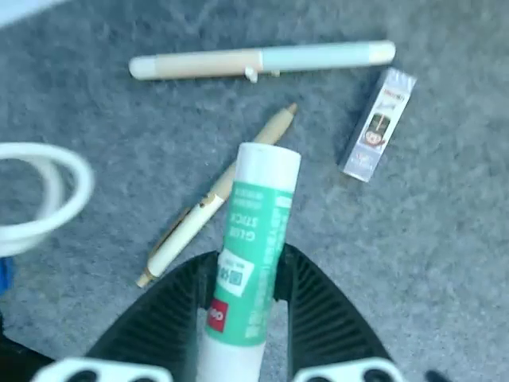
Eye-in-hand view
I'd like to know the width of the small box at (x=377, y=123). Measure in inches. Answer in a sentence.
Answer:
I'd say 0.7 inches.
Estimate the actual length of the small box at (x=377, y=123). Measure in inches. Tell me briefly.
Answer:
2.4 inches end to end.
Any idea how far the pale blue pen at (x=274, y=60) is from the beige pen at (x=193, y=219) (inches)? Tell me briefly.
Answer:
Close to 3.9 inches.
